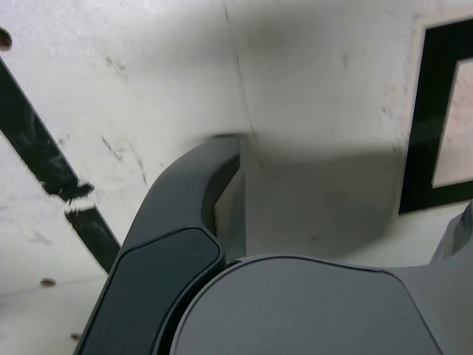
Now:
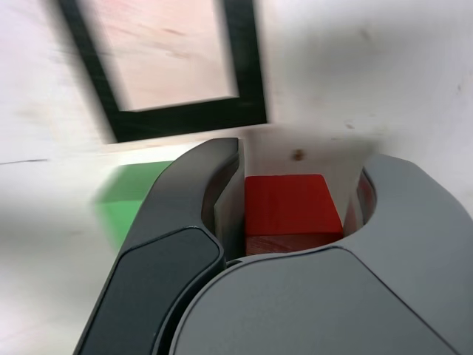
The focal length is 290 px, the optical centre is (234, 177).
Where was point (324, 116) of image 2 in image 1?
out of view
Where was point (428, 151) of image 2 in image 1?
out of view
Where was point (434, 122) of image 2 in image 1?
out of view
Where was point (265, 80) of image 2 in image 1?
out of view
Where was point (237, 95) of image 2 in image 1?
out of view
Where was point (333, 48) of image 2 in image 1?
out of view
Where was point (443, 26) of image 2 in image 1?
out of view
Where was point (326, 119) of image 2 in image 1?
out of view
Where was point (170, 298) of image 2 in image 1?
on the gripper
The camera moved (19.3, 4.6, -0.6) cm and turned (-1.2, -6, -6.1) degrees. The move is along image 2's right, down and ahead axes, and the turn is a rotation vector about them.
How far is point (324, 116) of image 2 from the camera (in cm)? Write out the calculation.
Match in image 1: out of view, so can't triangulate
Depth: about 14.4 cm
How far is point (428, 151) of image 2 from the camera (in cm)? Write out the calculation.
Match in image 1: out of view, so can't triangulate
Depth: about 15.1 cm
